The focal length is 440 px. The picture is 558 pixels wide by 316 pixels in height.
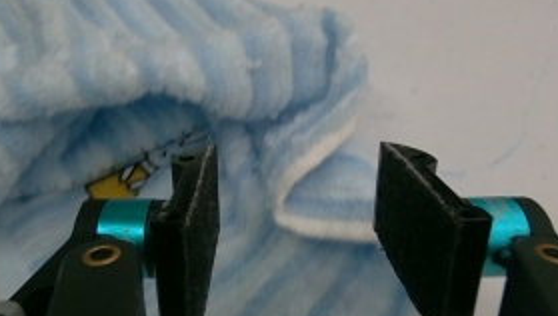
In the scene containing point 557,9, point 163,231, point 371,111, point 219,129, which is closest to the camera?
point 163,231

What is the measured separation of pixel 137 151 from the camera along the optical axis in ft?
0.600

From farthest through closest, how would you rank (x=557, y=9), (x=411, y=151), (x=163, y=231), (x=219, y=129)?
(x=557, y=9), (x=219, y=129), (x=411, y=151), (x=163, y=231)

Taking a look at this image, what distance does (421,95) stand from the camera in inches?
8.20

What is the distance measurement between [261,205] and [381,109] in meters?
0.077

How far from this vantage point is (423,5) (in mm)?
256

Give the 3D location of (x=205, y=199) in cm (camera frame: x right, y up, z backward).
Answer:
(-1.5, -0.8, -8.9)

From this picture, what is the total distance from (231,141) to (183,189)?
0.299 feet

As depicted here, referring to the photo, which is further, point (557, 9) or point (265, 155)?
point (557, 9)

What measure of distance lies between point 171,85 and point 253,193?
5.1 centimetres

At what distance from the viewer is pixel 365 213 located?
15.2 cm

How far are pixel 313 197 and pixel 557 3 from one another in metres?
0.197

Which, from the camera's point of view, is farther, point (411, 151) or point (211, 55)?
point (211, 55)

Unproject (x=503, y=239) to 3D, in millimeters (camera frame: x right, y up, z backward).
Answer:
(39, -14, -77)

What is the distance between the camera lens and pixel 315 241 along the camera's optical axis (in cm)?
15.7

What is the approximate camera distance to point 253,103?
163 millimetres

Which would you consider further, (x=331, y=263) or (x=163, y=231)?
(x=331, y=263)

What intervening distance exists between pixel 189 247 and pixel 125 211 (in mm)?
15

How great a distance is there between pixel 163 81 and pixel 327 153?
0.067 metres

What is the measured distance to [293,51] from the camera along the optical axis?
6.59 inches

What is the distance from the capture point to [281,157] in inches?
6.37

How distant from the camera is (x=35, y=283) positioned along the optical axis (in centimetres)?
6.6

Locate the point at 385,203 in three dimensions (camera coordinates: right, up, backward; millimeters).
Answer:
(26, -11, -108)
